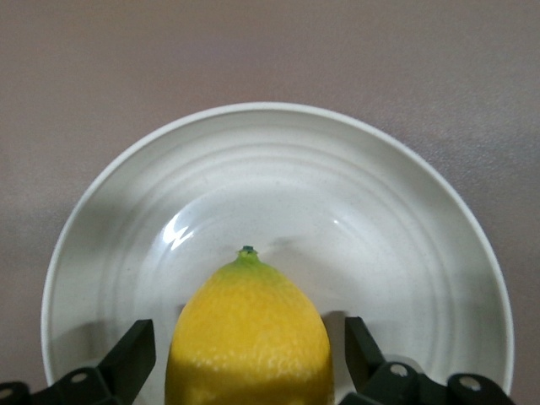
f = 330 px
How far is the lemon @ (249, 337) from where the picture was taken in centimetres? Just the number.
Answer:
10.8
Between the surface at (415, 315) and the surface at (37, 212), which is at greater depth?
Answer:
surface at (37, 212)
What is the depth value of the surface at (305, 175) in centimetres? Just the number.
Answer:
14.5
The surface at (411, 175) is how far from the camera in centimetres? Just the number.
Answer:
13.2
i need the depth for the surface at (272, 51)
Use centimetres. Just the number.
Answer:
15.4
Tell me the distance from the viewpoint to the surface at (411, 310). Use centimetres. Just the number.
Answer:
14.5
What's the distance from my viewpoint to the surface at (123, 52) in centimetres? Just the number.
Answer:
16.1
